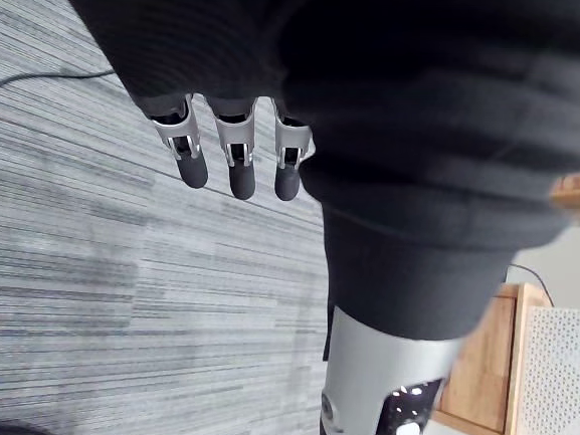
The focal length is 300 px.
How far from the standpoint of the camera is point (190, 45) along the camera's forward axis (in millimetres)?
71

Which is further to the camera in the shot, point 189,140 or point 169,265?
point 169,265

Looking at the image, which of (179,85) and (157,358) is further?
(157,358)

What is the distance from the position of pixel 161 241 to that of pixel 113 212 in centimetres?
8.7

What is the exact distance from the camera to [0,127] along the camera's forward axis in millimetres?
420

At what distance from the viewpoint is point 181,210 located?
0.56 m

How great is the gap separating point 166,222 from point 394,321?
53.4 cm

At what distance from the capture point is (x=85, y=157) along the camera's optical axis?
1.571 feet

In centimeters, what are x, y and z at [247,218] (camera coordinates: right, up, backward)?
(-9.1, -0.3, -66.1)

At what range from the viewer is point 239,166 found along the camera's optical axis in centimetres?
17.1

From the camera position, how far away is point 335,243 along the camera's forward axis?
7.8 cm

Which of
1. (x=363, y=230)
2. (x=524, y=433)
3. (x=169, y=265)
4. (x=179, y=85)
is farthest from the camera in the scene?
(x=524, y=433)

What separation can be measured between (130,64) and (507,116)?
0.269 ft

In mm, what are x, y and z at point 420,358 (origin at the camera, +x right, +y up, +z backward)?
(34, -36, -75)

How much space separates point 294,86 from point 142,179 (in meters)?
0.53

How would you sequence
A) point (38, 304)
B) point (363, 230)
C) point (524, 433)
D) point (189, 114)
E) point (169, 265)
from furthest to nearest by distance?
1. point (524, 433)
2. point (169, 265)
3. point (38, 304)
4. point (189, 114)
5. point (363, 230)

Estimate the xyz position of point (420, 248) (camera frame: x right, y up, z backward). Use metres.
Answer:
(0.027, -0.006, -0.061)

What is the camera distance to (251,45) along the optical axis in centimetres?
6.5

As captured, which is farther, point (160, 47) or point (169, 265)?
point (169, 265)

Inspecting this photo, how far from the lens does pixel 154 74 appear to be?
81mm

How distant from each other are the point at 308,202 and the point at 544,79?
28.62 inches

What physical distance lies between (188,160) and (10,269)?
16.99 inches

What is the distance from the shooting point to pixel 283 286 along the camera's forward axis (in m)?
0.72
